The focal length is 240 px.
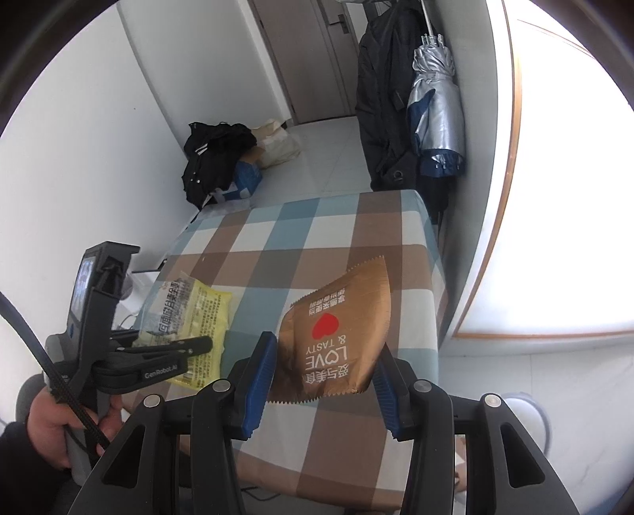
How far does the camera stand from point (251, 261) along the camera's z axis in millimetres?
333

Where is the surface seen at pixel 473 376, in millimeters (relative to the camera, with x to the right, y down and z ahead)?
(379, 255, 492)

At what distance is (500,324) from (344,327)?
1.506ft

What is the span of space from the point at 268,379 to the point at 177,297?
0.20 meters

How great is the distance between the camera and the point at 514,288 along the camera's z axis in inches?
12.05

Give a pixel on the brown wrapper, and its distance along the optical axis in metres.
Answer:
[341,329], 0.106 metres

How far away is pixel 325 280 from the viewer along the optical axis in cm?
27.6

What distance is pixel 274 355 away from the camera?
4.22 inches

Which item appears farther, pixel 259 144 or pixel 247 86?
pixel 247 86

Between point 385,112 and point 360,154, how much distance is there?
1194 mm

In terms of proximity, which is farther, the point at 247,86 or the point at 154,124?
the point at 247,86

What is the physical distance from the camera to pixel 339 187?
3.895ft

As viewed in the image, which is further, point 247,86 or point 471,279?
point 247,86

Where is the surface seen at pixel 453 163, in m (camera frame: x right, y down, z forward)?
(0.183, -0.157, 0.281)

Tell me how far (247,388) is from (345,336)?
0.155ft

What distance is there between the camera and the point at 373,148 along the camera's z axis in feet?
1.29

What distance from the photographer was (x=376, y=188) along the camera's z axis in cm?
45.2

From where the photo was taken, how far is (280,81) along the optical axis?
1.83 metres
